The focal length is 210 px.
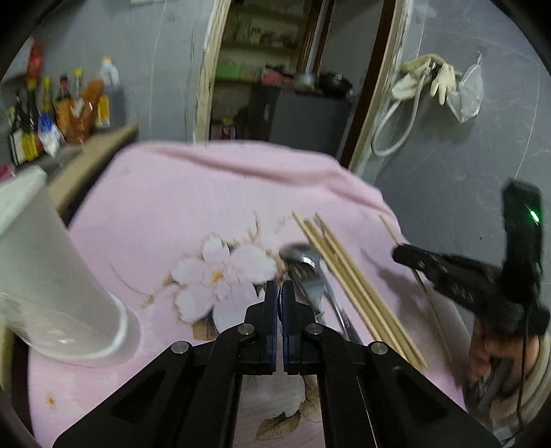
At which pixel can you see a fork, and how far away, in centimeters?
(313,289), 18.3 centimeters

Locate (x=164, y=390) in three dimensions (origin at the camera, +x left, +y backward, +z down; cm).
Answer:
(3.3, -4.3, 4.6)

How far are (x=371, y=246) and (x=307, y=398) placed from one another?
19.9cm

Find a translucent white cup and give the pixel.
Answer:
(51,275)

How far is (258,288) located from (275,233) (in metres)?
0.079

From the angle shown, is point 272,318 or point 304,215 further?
point 304,215

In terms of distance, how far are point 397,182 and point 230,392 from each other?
1007 millimetres

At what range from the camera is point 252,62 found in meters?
1.435

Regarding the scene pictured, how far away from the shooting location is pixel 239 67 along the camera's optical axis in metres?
1.336

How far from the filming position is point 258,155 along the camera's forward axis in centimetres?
35.6

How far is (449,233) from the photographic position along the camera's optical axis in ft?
1.941

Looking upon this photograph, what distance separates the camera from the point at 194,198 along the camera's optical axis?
0.254m

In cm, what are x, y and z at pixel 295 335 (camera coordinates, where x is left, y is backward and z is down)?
(-0.7, -7.4, 4.0)

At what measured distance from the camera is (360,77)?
37.46 inches

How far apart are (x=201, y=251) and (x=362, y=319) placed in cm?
16.8

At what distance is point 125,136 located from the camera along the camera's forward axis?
0.444 meters

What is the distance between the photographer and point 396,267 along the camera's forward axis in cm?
23.1

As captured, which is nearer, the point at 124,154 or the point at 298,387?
the point at 298,387

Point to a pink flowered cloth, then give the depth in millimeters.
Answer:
(206, 192), 267 millimeters

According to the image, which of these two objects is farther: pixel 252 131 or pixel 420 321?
pixel 252 131
